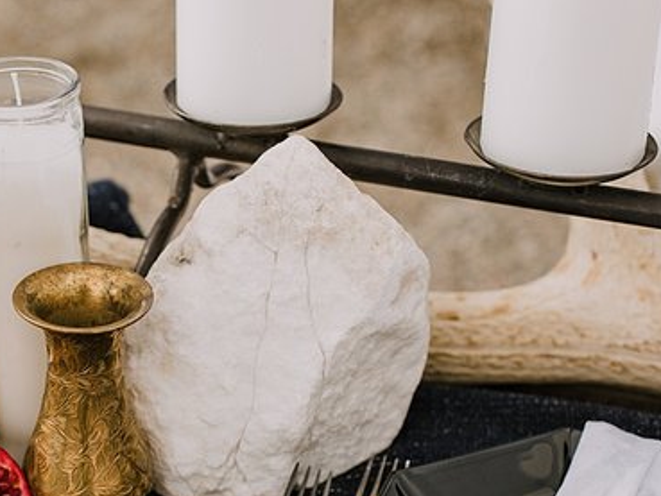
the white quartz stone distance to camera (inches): 41.0
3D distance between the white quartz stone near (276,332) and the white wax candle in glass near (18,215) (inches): 6.0
